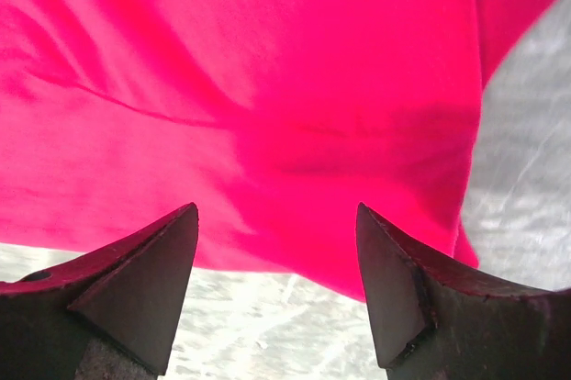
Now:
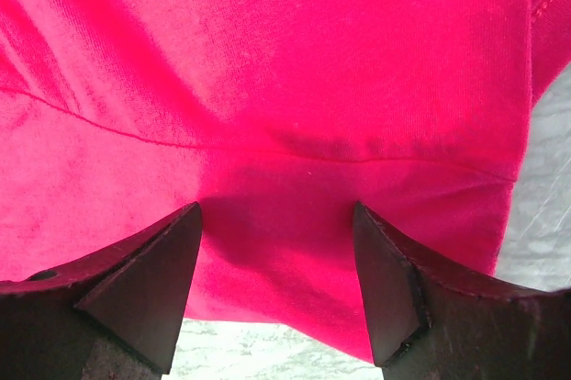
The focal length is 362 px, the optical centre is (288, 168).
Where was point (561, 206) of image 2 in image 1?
[504, 192]
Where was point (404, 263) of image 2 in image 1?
on the gripper
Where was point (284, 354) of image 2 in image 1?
[289, 315]
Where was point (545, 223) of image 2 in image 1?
[493, 206]
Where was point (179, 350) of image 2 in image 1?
[201, 312]
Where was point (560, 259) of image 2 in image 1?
[507, 234]
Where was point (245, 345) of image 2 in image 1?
[257, 308]
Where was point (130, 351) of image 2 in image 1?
on the gripper
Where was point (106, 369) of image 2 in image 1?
on the gripper
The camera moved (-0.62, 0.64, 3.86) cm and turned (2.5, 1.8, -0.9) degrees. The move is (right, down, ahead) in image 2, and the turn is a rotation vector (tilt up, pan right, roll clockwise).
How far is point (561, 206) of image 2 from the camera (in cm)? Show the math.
Same point in image 1: (504, 192)
Lens distortion: small
Without the rotation = (504, 192) rotated by (-2.5, -1.8, 0.9) degrees = (489, 211)
Shift in x = 489 - 561 = -72 px
Pixels from centre = 489 - 288 = 201 px
Depth = (focal length · move right - pixels from centre · move ahead) / shift = (362 · (-0.62) - 201 · 3.86) / (-72) = (-224.44 - 775.86) / (-72) = -1000.3 / (-72) = 13.9 cm
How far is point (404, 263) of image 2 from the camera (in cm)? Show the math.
Same point in image 1: it moves with the camera, so can't triangulate
Depth ≈ 8.6 cm
